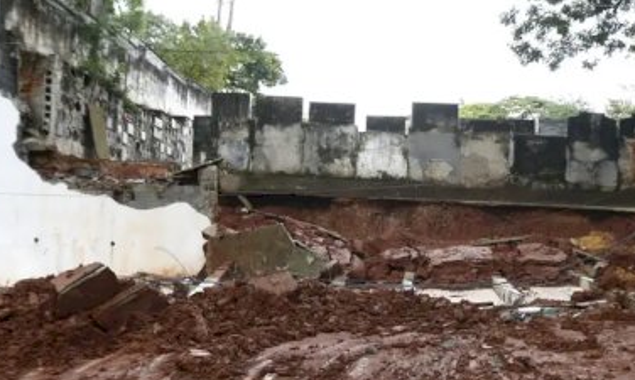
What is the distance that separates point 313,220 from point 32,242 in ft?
15.6

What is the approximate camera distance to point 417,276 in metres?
10.4

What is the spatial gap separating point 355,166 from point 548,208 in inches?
154

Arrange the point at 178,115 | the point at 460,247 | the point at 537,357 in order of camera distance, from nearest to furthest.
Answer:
the point at 537,357
the point at 460,247
the point at 178,115

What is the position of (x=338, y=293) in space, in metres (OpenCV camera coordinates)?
(0.31, 1.38, 8.86)

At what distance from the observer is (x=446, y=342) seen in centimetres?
665

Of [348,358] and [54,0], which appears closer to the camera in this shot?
[348,358]

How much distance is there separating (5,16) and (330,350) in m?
7.21

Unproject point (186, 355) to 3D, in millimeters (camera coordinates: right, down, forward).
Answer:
(-1145, 1496, 6209)

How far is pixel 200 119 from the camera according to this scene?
13.8 m

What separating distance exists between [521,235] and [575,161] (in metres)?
1.93

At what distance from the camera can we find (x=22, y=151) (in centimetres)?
1027

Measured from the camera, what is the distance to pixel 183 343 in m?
6.78

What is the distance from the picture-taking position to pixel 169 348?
6614 mm

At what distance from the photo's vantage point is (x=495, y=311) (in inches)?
318

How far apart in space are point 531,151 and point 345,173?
3.74 metres

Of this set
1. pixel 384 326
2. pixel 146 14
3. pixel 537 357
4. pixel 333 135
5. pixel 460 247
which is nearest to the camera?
pixel 537 357

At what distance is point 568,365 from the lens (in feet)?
18.3

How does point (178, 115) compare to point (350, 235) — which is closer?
point (350, 235)

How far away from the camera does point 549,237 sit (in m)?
11.9

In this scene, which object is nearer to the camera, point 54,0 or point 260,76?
point 54,0

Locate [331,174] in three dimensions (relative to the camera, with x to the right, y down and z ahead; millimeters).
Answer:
(331, -302, 13235)

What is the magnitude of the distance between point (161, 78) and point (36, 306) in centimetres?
1027
